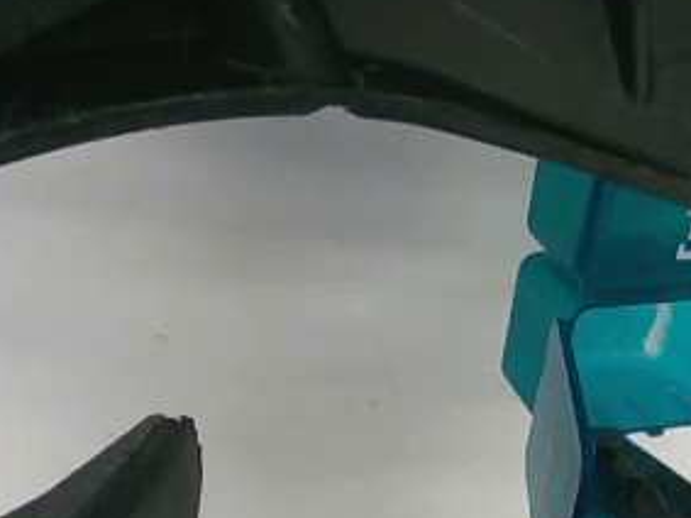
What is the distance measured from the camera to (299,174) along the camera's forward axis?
0.232m

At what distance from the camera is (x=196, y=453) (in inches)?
5.93

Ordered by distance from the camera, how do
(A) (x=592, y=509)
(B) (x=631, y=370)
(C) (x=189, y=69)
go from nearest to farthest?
(C) (x=189, y=69) < (A) (x=592, y=509) < (B) (x=631, y=370)

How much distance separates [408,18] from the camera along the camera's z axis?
100 mm

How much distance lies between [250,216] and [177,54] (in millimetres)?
149

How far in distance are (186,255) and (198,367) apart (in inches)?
1.17

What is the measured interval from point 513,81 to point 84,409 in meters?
0.184

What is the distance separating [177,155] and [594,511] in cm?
14.7

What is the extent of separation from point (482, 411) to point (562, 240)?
99 mm

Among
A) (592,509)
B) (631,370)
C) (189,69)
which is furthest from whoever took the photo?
(631,370)

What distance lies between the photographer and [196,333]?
0.247 metres

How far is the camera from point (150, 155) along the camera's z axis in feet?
0.781

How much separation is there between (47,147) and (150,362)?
173mm

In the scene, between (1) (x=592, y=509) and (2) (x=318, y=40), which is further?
(1) (x=592, y=509)

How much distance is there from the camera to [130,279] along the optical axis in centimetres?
24.7

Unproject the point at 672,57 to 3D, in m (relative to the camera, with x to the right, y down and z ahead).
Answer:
(0.039, -0.024, 0.113)

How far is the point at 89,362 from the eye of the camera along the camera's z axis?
0.836 ft

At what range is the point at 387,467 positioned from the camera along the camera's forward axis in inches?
9.72

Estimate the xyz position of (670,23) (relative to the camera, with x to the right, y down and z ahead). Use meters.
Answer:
(0.038, -0.027, 0.111)

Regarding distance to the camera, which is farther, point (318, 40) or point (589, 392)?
point (589, 392)

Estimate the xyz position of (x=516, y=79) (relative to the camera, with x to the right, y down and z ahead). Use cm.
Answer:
(1.9, -2.0, 10.8)

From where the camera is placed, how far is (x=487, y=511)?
0.245 metres
